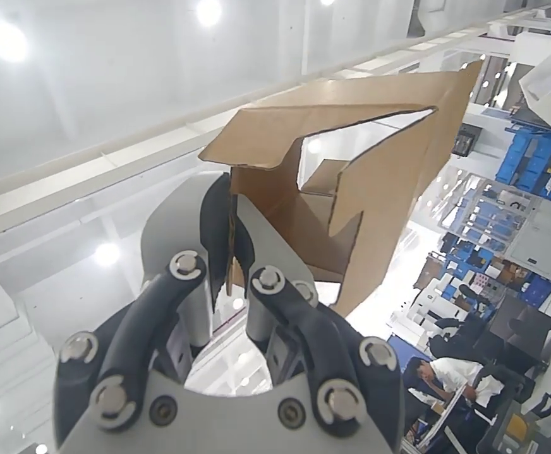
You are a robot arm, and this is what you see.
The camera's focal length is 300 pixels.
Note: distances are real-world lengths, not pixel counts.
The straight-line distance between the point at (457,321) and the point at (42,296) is 6.19 metres.
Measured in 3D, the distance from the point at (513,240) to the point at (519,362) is 2.45 metres.
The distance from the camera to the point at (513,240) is 5.40 metres.
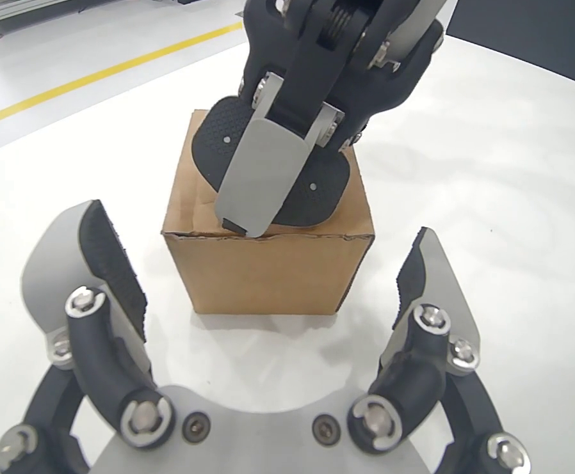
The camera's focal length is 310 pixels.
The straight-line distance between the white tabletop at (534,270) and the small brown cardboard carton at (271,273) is 0.18 metres.
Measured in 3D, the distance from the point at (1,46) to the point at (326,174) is 2.92 metres.
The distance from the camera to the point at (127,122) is 0.28 metres.
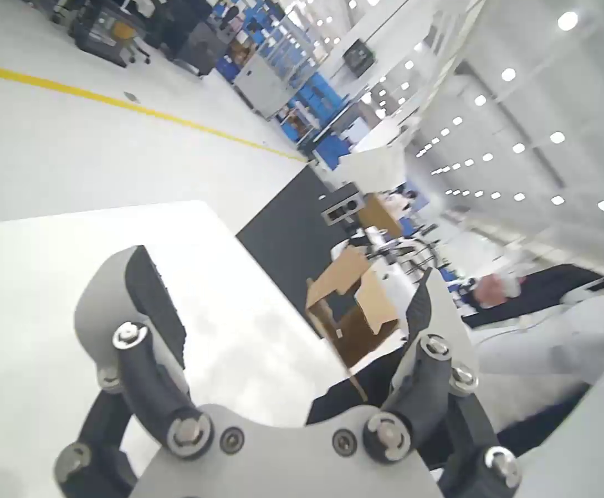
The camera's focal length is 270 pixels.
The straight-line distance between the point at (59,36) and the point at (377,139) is 6.69 metres.
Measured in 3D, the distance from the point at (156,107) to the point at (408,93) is 6.61 metres.
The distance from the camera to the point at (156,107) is 2.35 metres.
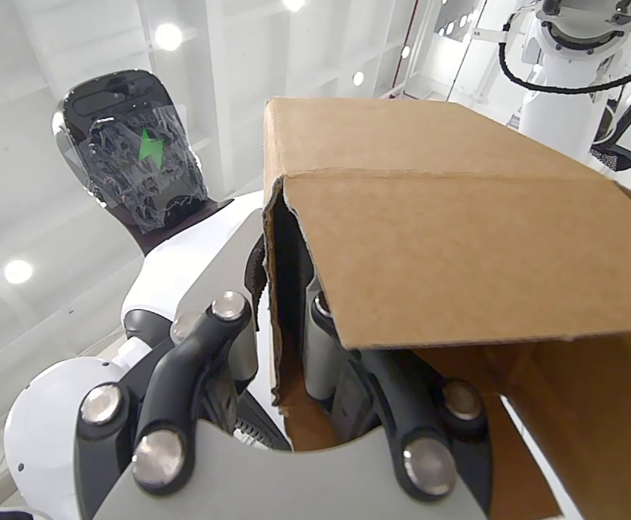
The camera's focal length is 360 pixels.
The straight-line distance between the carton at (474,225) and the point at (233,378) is 0.07 metres.
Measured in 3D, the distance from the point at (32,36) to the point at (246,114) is 2.28 metres.
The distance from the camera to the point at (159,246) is 0.45 metres.
